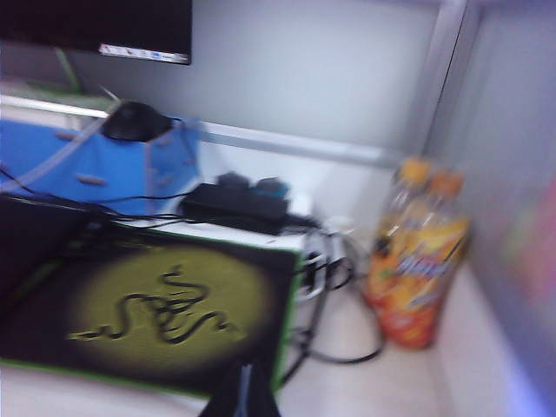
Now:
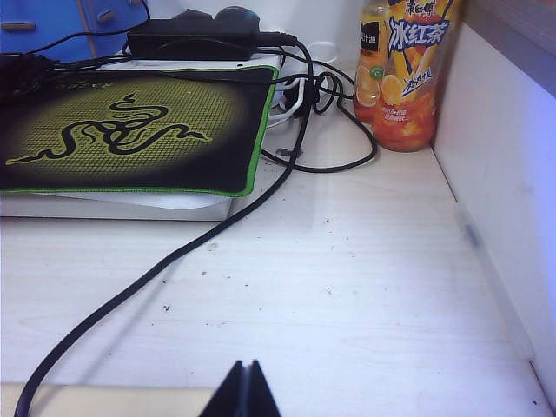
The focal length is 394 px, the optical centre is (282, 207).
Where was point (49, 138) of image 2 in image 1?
[107, 311]
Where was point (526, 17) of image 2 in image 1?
[514, 300]
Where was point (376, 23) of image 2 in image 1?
[391, 237]
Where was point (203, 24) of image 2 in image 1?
[244, 200]
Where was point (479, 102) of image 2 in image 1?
[474, 341]
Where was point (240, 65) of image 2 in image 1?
[271, 242]
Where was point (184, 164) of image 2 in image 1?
[221, 364]
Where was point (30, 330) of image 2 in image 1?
out of view
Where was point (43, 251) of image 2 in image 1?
out of view
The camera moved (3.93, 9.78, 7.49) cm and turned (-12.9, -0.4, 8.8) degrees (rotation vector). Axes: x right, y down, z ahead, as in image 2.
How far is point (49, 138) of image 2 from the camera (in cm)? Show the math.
Match in image 1: (107, 311)
Lens distortion: small
With the camera's turn undone = (107, 311) rotated by (12.9, 0.4, -8.8) degrees = (128, 244)
Disparity in y = 244 − 138 = 106 px
Pixels from centre = 244 − 207 = 37 px
Depth = (focal length × move down − pixels from centre × move ahead) ÷ disparity = (394 × 9.78 − 37 × 7.49) ÷ 106 = (3853.32 − 277.13) ÷ 106 = 3576.19 ÷ 106 = 33.7 cm
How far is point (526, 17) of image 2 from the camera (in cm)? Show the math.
Match in image 1: (514, 300)
Lens distortion: small
With the camera's turn undone = (514, 300) rotated by (12.9, 0.4, -8.8) degrees = (518, 174)
Disparity in y = 174 − 17 = 157 px
Pixels from centre = 174 − 207 = -33 px
Depth = (focal length × move down − pixels from centre × move ahead) ÷ disparity = (394 × 9.78 − (-33) × 7.49) ÷ 157 = (3853.32 − (-247.17)) ÷ 157 = 4100.49 ÷ 157 = 26.1 cm
